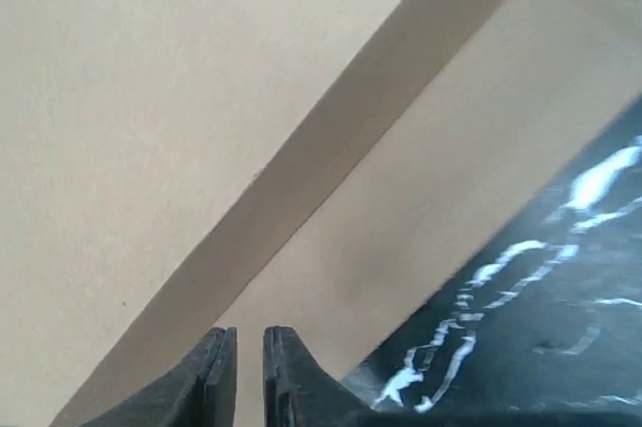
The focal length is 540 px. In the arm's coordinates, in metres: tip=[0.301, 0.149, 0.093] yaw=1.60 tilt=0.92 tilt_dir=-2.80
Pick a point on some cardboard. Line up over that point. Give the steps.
Cardboard: at (586, 32)
Going straight down, the gripper lands at: (320, 314)
Offset right in the image ≈ 0.094 m
Offset up in the image ≈ 0.098 m
Image right, in the arm's axes = (cos(yaw), sin(yaw)) = (cos(1.60), sin(1.60)) = (-0.029, 1.000)
Image up, in the arm's axes = (-sin(yaw), cos(yaw)) = (-1.000, -0.029)
Move = offset right * image right + offset up * image up = 0.094 * (-0.029, 1.000) + 0.098 * (-1.000, -0.029) = (-0.101, 0.091) m
New position = tip + move = (0.301, 0.149) + (-0.101, 0.091) = (0.200, 0.240) m
Length of the move = sqrt((-0.101)^2 + 0.091^2) = 0.136 m
Lined up before moving (within 0.02 m)? 0.136 >= 0.02, so no
